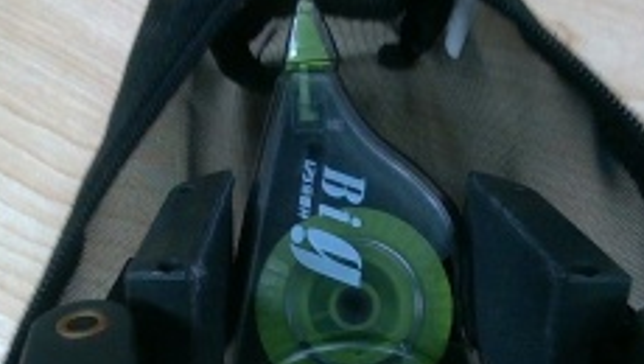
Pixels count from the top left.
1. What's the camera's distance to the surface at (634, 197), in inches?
6.3
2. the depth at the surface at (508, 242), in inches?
3.3
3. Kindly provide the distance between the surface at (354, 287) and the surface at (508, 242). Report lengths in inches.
0.9
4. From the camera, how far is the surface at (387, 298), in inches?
3.2
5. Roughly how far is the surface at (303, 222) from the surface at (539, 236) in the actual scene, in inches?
1.2
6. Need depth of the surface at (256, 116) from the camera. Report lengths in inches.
7.1
